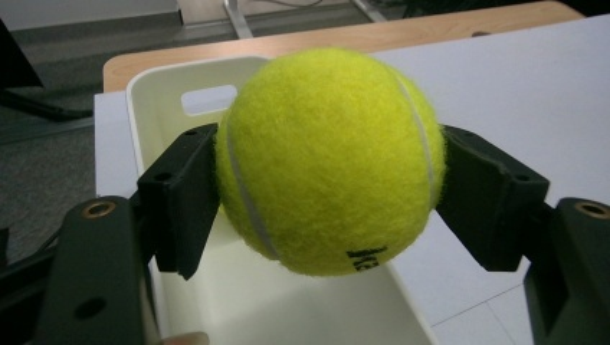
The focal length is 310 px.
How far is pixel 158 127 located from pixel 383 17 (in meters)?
1.991

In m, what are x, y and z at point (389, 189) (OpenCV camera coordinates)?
(0.021, 0.004, 0.078)

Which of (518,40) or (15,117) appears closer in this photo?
(518,40)

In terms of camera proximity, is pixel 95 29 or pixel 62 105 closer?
pixel 62 105

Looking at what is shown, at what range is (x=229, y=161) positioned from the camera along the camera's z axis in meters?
0.089

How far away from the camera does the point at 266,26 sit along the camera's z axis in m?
1.705

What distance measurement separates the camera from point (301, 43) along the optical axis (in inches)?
17.28

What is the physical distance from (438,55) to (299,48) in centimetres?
18.7

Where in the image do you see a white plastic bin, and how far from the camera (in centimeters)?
(154,101), 21.2 centimeters

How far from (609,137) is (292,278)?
0.387 metres

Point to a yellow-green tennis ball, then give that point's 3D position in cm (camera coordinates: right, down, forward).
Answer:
[324,157], at (0.5, -0.4, 7.6)

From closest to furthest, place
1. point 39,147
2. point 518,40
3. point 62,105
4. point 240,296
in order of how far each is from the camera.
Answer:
point 240,296 → point 518,40 → point 39,147 → point 62,105

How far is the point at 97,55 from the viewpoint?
141.8 centimetres

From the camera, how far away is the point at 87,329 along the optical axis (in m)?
0.046

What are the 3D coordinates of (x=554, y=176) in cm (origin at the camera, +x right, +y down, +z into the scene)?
(24.5, 0.4, 30.1)

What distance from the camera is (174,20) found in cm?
162.5

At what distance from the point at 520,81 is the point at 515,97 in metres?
0.040

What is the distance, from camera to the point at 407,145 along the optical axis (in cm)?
8.0

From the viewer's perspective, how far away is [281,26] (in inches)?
67.78
